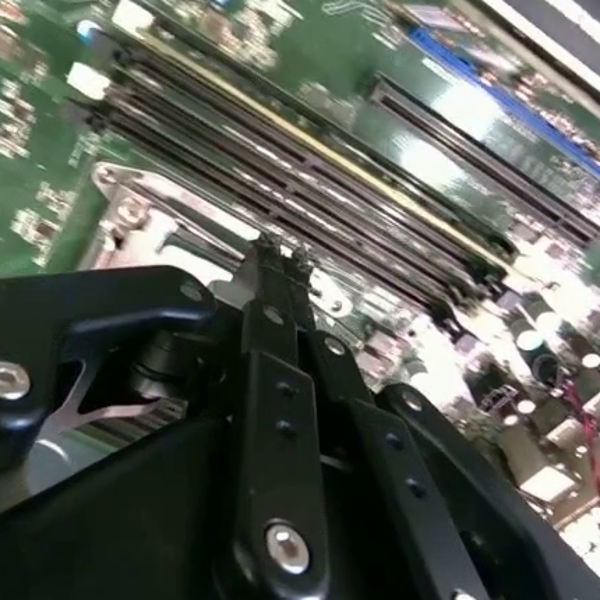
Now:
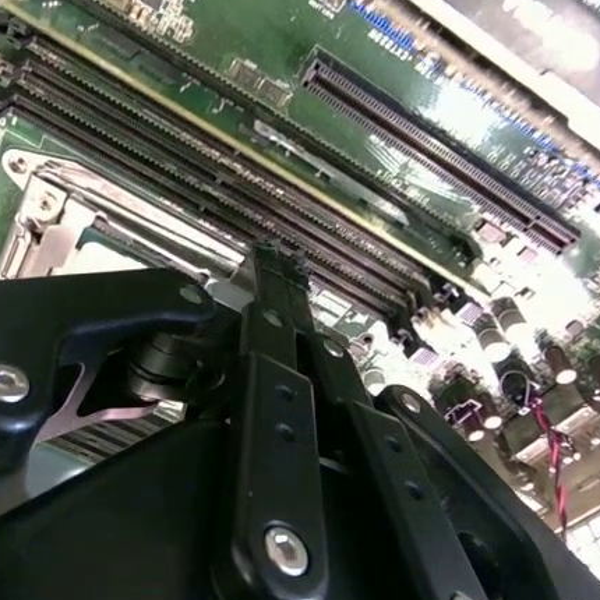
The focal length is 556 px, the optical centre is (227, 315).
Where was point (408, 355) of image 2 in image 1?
[454, 343]
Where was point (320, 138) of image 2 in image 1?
[379, 151]
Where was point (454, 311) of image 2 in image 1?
[494, 301]
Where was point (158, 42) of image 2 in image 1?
[244, 68]
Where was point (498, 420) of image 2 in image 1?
[531, 404]
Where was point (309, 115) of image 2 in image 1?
[371, 131]
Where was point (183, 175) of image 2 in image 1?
[256, 184]
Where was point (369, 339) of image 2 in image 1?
[412, 333]
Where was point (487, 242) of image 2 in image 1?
[519, 240]
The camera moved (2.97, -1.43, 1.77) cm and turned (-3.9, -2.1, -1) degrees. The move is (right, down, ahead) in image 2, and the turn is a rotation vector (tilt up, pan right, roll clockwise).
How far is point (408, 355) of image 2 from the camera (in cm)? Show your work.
In image 1: (454, 343)
Lens distortion: small
Without the rotation = (454, 343) rotated by (3.9, 2.1, 1) degrees = (478, 309)
Parallax in x = 478 - 408 = 70 px
Pixels from centre = 478 - 227 = 251 px
Depth = (focal length * move right - pixels from centre * move ahead) / parallax = (556 * 2.97 - 251 * 1.77) / 70 = (1651.32 - 444.27) / 70 = 1207.05 / 70 = 17.2 cm
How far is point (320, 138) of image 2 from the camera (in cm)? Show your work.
In image 1: (379, 151)
Lens distortion: small
Without the rotation = (379, 151) rotated by (3.9, 2.1, 1) degrees = (408, 110)
Parallax in x = 408 - 320 = 88 px
Pixels from centre = 408 - 227 = 181 px
Depth = (focal length * move right - pixels from centre * move ahead) / parallax = (556 * 2.97 - 181 * 1.77) / 88 = (1651.32 - 320.37) / 88 = 1330.95 / 88 = 15.1 cm
